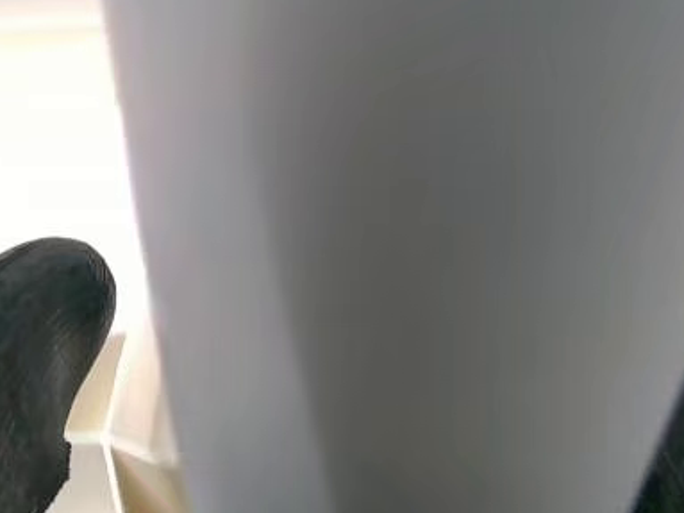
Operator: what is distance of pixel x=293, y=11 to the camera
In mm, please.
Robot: Approximately 61 millimeters.
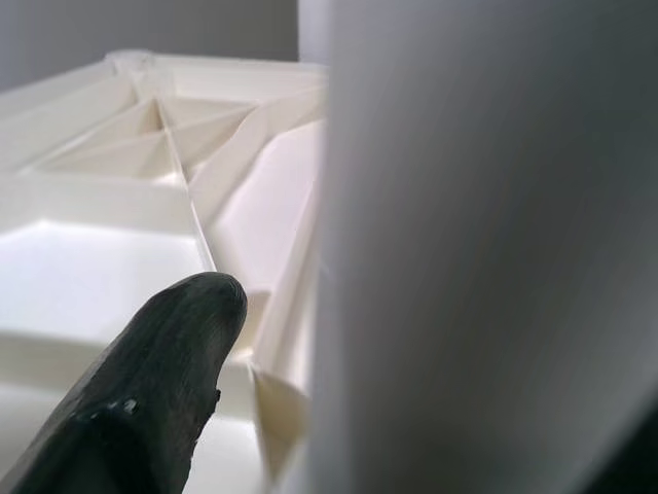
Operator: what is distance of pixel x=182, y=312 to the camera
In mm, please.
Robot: Approximately 75 millimeters.
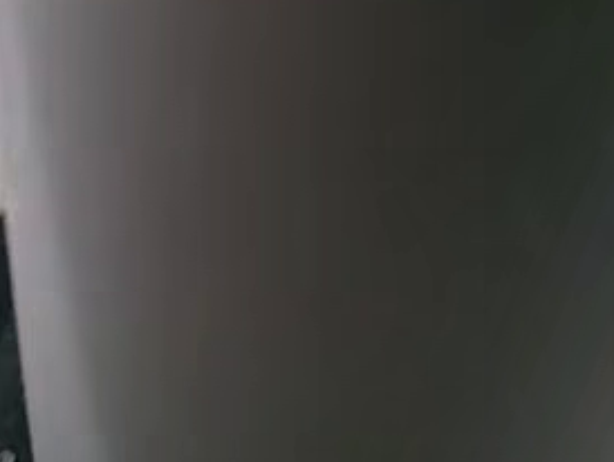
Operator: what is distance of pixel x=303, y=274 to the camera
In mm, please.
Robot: Approximately 55 millimeters.
